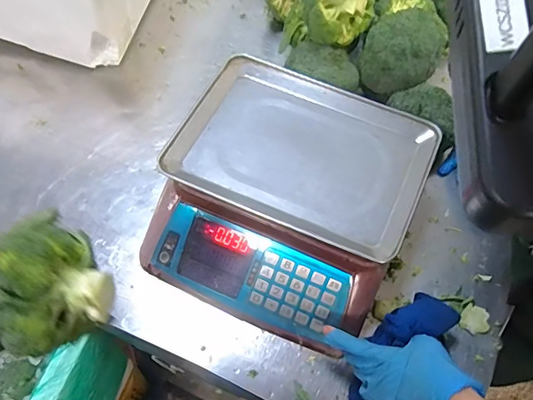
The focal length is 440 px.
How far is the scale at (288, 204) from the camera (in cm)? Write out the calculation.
Endpoints: (162, 152), (402, 246)
Actual size ≈ 36.1 cm
Apparent size = sqrt((402 - 162)^2 + (246 - 152)^2) = 258 px
Distance from the camera = focal length * actual size / apparent size = 440 * 36.1 / 258 = 61.6 cm
